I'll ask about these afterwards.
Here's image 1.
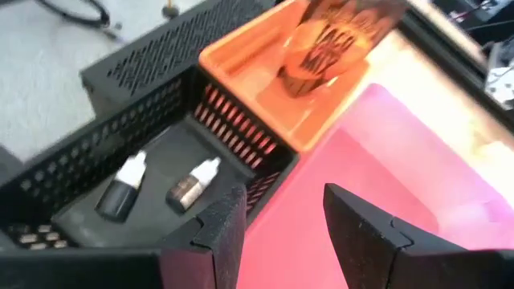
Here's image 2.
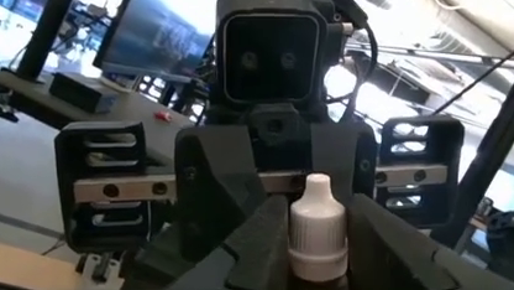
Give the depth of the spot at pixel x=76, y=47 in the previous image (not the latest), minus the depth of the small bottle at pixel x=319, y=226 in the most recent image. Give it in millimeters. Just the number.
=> 1008
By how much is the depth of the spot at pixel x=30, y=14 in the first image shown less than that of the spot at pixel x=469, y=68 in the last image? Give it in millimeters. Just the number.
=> 3003
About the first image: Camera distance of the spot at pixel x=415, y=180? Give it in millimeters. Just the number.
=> 289
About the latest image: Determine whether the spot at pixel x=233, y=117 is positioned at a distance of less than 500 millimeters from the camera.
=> yes
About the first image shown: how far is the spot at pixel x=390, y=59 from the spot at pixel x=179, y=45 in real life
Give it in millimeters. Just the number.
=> 453
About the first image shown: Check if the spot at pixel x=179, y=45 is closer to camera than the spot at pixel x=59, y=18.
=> yes
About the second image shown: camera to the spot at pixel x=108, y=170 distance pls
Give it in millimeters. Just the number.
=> 183
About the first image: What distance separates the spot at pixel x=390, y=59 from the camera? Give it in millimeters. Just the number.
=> 393
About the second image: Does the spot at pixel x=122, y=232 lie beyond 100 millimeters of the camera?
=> yes
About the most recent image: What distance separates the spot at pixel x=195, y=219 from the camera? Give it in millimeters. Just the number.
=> 161
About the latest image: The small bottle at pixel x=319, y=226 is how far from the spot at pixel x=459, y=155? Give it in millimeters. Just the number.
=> 123
